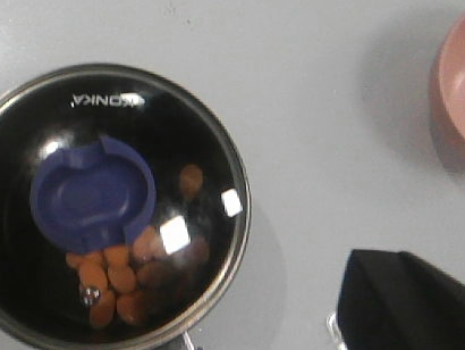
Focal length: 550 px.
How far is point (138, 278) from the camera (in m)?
0.313
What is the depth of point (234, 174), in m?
0.326
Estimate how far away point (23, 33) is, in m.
0.436
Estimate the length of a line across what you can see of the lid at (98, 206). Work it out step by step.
Actual size ≈ 17.1 cm
Edge pixels: (39, 78), (161, 342)
Size in pixels = √((161 - 39)² + (342 - 78)²) = 291 px
